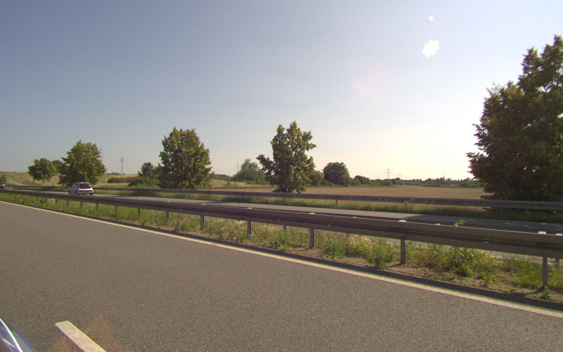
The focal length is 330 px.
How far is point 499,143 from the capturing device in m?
14.7

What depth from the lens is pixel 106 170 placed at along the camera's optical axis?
57568 millimetres

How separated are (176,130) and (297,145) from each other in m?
16.2

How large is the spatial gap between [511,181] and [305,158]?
13.4 meters

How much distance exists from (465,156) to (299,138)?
13.1 meters

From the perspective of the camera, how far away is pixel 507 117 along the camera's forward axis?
51.6 feet

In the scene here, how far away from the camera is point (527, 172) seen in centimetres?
1609

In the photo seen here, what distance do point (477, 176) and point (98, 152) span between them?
56.9m

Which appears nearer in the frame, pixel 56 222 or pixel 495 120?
pixel 56 222

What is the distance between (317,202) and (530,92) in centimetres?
1215

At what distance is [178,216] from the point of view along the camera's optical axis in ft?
38.1

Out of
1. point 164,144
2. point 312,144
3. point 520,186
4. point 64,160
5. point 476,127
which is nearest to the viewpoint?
point 520,186

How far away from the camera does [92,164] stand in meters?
54.3

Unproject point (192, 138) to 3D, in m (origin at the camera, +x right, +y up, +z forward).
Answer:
(-9.85, 4.03, 35.97)

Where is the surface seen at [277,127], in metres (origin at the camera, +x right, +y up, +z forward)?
(-0.40, 3.90, 26.99)

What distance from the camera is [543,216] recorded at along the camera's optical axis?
12.8 meters

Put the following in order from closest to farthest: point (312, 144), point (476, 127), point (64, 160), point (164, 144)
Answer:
point (476, 127) < point (312, 144) < point (164, 144) < point (64, 160)

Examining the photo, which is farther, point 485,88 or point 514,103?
point 485,88

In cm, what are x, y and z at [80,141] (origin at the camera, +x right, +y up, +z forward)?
(-3448, 574, 5527)

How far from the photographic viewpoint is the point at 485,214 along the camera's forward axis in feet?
46.4

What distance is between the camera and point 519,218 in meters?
13.3

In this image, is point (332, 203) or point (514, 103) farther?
point (332, 203)

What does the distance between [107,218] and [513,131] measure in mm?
17866
